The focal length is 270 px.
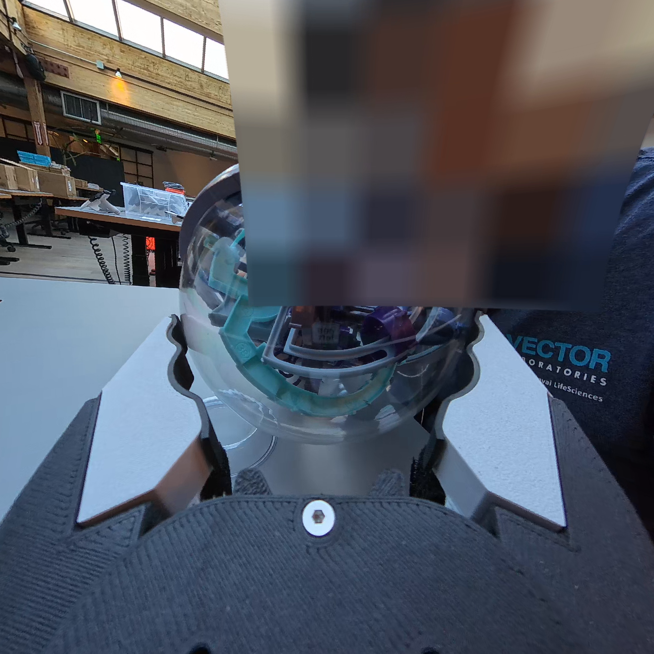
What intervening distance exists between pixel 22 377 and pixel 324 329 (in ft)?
1.354

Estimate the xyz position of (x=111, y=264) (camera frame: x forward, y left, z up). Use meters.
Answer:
(3.576, 2.804, 0.815)

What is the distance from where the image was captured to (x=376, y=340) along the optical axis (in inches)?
4.35

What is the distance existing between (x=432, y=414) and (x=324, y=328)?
311 mm

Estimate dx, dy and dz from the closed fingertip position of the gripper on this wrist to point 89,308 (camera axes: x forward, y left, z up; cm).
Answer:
(37.7, 45.7, 2.2)

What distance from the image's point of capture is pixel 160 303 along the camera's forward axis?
61.2cm

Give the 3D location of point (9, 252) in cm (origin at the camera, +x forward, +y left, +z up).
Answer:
(348.4, 402.9, 94.5)

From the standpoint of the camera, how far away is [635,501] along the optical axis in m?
0.247

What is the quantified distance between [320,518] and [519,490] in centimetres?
4.2

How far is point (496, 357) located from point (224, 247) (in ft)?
0.355

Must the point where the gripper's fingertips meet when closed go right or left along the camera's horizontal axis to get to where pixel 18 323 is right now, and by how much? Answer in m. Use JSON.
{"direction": "left", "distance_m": 0.483}

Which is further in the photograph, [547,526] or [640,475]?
[640,475]

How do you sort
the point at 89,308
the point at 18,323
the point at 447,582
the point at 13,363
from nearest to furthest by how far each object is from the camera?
the point at 447,582, the point at 13,363, the point at 18,323, the point at 89,308

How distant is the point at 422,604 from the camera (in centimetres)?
4.1

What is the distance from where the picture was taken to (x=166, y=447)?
0.218 feet

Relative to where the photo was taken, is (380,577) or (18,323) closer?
(380,577)

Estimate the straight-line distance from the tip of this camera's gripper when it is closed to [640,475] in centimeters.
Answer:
32.6

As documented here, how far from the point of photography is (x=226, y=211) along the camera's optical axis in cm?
11.0

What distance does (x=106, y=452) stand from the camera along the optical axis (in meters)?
0.065

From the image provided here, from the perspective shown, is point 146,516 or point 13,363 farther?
point 13,363

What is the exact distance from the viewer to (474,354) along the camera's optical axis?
9.5cm

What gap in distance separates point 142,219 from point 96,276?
7.660ft

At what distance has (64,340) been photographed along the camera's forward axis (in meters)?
0.407

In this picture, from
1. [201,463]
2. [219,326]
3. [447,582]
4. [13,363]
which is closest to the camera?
[447,582]

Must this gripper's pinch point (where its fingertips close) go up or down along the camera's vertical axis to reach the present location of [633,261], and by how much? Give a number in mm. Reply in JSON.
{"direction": "up", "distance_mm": 44}

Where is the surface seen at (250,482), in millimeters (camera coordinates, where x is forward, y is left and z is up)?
(59, 16, -33)

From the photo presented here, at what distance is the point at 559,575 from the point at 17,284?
87.8cm
